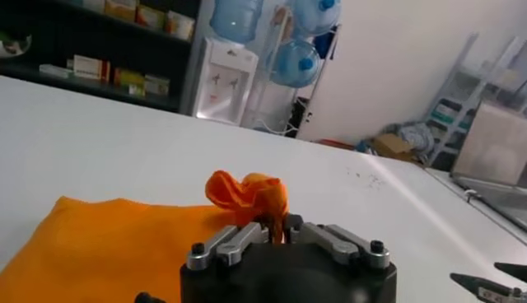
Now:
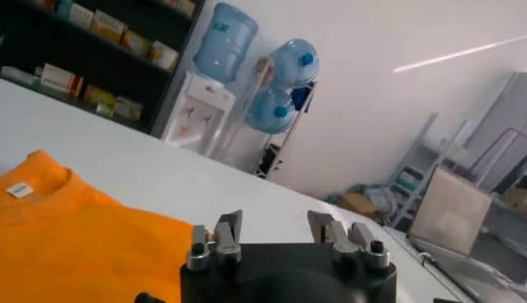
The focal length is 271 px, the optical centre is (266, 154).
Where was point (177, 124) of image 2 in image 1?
[206, 93]
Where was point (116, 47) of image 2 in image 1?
[132, 25]
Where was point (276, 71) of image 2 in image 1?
[295, 20]
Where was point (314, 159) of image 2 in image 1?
[344, 105]
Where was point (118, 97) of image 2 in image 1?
[145, 76]
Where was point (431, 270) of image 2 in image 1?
[478, 206]
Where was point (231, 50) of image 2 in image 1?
[246, 7]
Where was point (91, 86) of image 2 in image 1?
[119, 69]
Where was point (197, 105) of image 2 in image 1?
[222, 71]
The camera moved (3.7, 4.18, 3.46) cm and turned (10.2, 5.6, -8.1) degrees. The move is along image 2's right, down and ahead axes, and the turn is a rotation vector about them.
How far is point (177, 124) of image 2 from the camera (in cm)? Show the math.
In image 1: (206, 93)
Lens distortion: small
Without the rotation = (206, 93) rotated by (-10.2, -5.6, 8.1) degrees = (185, 132)
Parallax in x = 185 - 177 = 8 px, too small to triangulate
Depth: about 153.1 cm
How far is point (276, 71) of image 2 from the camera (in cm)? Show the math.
In image 1: (295, 20)
Lens distortion: small
Without the rotation = (295, 20) rotated by (-10.2, -5.6, 8.1) degrees = (281, 80)
Parallax in y = 80 - 71 = 9 px, too small to triangulate
Depth: about 162.7 cm
